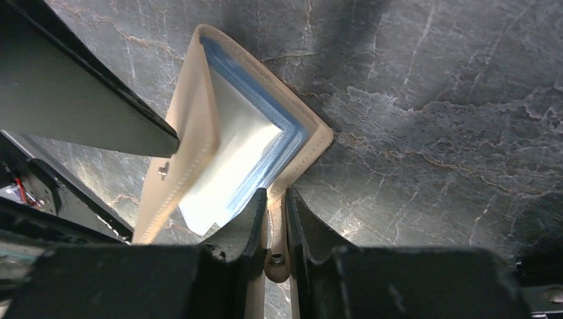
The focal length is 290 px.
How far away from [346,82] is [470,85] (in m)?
0.044

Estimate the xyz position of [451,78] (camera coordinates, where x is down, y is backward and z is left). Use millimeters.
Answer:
(-29, -101, -61)

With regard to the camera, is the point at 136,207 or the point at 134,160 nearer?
the point at 134,160

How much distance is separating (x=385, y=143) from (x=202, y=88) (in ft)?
0.267

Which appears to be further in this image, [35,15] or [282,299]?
[282,299]

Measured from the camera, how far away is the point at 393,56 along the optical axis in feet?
0.352

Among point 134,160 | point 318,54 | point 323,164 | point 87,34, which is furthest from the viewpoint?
point 134,160

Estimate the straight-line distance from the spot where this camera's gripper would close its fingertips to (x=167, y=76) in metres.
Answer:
0.098

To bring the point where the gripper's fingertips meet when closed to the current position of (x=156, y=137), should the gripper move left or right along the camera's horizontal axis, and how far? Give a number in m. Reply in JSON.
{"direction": "left", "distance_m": 0.048}

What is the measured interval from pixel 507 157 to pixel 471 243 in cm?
4.3

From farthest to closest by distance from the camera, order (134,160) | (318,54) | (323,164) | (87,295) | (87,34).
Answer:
(134,160), (87,34), (323,164), (318,54), (87,295)

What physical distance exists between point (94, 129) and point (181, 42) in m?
0.073

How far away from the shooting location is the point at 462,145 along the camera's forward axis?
0.357 feet

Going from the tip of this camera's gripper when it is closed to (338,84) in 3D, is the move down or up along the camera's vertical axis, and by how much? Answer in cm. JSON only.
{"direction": "up", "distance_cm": 5.0}

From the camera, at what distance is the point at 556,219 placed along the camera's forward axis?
0.104 m

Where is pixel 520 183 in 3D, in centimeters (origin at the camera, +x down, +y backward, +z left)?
(0.8, -10.5, -8.9)

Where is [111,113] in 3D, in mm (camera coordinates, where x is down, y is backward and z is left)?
(-17, -102, 60)

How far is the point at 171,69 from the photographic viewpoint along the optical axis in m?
0.167

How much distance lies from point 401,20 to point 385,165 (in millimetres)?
59

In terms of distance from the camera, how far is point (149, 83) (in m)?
0.182

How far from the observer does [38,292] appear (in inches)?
1.22

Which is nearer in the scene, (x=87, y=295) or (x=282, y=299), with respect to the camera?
(x=87, y=295)

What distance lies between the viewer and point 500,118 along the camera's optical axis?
0.099 m

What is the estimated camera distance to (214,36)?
136mm

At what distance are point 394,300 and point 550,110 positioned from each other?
0.335ft

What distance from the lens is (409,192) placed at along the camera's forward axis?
5.04 inches

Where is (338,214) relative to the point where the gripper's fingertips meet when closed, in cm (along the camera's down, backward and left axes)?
(1.2, -0.5, -3.2)
